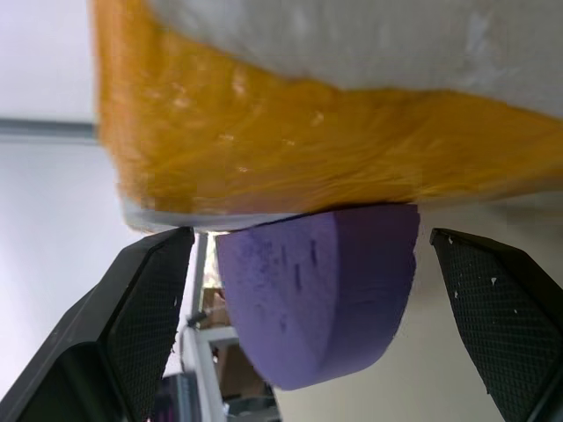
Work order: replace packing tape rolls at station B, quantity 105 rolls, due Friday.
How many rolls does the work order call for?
The work order calls for 105 rolls.
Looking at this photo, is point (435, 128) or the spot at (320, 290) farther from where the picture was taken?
the spot at (320, 290)
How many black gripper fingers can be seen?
There are two black gripper fingers.
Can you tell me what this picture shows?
A purple object sits between two black gripper fingers, below something with a shiny orange-yellow band and whitish areas, with a blurry room in the background.
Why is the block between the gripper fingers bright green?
It's purple, not green.
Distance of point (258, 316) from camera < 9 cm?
no
